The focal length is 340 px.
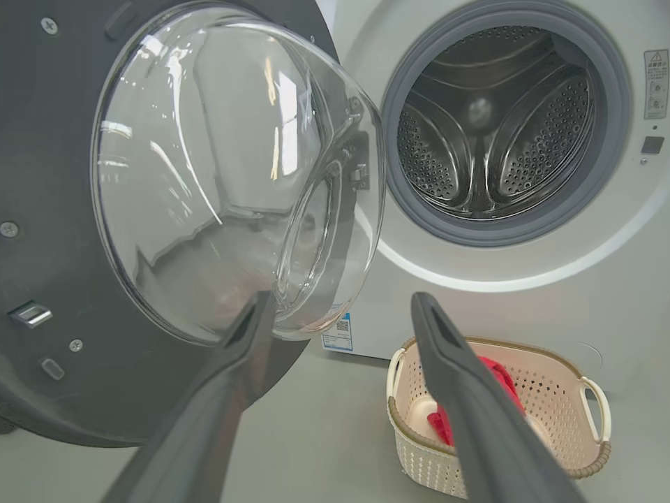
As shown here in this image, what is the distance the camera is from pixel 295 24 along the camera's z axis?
33.6cm

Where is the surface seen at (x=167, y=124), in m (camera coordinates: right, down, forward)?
(-0.101, -0.077, 0.213)

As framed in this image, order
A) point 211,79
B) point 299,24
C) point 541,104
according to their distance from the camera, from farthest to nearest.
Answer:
point 541,104, point 299,24, point 211,79

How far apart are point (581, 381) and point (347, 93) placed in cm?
49.9

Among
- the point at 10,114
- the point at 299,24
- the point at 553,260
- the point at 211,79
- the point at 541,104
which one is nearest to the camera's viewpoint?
the point at 10,114

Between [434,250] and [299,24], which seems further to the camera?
[434,250]

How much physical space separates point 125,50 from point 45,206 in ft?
0.323

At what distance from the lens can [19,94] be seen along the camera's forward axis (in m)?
0.159

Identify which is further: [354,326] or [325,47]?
[354,326]

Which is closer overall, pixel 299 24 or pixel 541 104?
pixel 299 24

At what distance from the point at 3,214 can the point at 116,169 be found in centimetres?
5.8

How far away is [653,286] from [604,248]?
9.3 cm

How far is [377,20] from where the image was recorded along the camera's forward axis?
437mm

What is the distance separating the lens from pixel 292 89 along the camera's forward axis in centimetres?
27.1

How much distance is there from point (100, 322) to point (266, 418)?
1.509ft

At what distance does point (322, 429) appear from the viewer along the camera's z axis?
0.563m

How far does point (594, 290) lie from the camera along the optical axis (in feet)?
1.592

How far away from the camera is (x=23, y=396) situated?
17.1 cm

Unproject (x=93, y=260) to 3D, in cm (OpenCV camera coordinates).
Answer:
(-13.7, 0.5, 19.6)

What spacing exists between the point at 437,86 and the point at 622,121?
1.453ft

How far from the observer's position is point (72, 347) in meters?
0.191

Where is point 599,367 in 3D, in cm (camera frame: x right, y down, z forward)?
(44.9, 19.6, 54.1)

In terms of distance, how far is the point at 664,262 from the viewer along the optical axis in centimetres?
44.0
